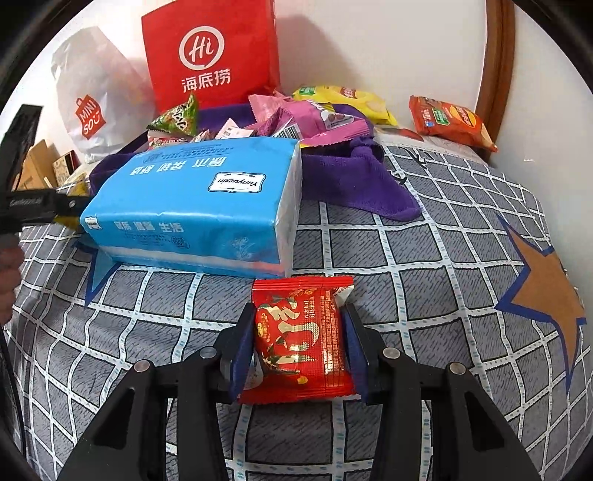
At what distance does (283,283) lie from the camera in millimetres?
115

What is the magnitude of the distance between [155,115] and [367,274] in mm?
481

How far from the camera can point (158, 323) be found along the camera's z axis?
0.376ft

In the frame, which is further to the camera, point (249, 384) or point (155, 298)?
point (155, 298)

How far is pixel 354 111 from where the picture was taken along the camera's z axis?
273 mm

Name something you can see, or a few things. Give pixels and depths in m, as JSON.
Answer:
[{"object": "red snack packet", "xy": [300, 337], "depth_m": 0.095}, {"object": "orange snack packet", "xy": [450, 120], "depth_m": 0.305}, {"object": "blue tissue pack", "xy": [193, 200], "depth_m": 0.100}]

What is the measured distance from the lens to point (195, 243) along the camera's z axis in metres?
0.110

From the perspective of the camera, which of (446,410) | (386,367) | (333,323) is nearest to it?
(446,410)

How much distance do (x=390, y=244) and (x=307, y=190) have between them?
0.254 feet

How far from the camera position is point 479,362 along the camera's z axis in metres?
0.090

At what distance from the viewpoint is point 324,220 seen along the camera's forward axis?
17.0 cm

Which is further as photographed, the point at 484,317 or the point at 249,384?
the point at 484,317

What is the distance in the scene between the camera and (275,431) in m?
0.079

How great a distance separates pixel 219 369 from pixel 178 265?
0.089 meters

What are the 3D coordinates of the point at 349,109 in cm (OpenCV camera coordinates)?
(7.0, -20.5, 27.8)

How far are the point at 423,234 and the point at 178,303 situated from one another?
0.577 ft

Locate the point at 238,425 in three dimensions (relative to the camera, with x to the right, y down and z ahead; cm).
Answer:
(-2.9, 8.0, 8.0)

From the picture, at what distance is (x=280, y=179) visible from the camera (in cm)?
10.8
